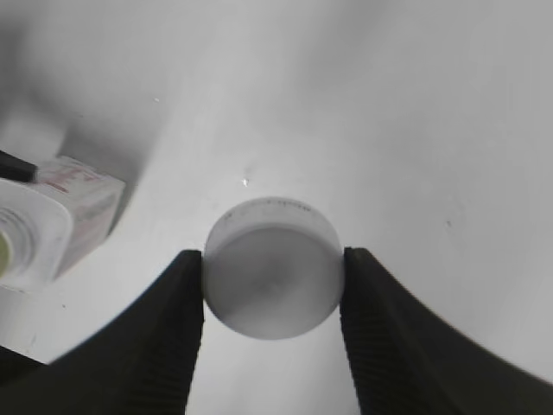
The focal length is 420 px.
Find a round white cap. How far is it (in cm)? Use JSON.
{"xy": [272, 269], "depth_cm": 10.8}
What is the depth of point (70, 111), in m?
0.310
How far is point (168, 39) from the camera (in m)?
0.302
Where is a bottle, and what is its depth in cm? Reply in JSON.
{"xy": [43, 228], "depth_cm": 21.6}
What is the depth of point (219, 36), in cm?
30.2
